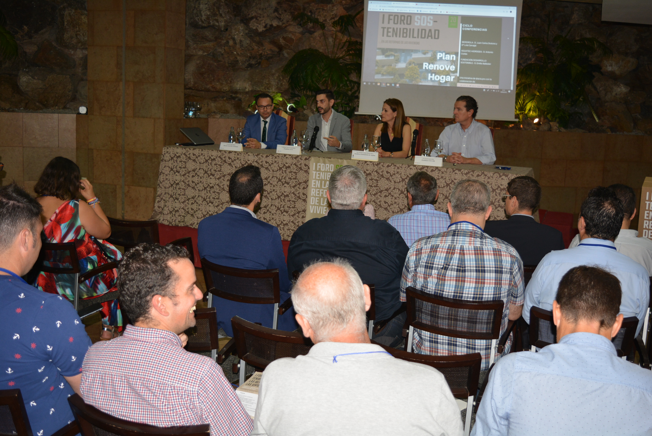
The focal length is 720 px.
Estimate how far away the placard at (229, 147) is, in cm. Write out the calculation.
Edges: (219, 146), (242, 147)
Physical size across the view: about 21.9 cm
Size in the image = sqrt((242 - 219)^2 + (147 - 146)^2) = 23 px
Distance = focal length * physical size / size in the image = 720 * 21.9 / 23 = 685.6 cm
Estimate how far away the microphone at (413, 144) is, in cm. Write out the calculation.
Edges: (417, 129), (412, 156)
Physical size across the view: about 25.5 cm
Size in the image = sqrt((417 - 412)^2 + (156 - 129)^2) = 27 px
Distance = focal length * physical size / size in the image = 720 * 25.5 / 27 = 680.0 cm
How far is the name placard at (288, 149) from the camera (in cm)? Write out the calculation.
Edges: (276, 149), (301, 150)
Physical size across the view: about 22.5 cm
Size in the image = sqrt((301 - 276)^2 + (150 - 149)^2) = 25 px
Distance = focal length * physical size / size in the image = 720 * 22.5 / 25 = 648.0 cm
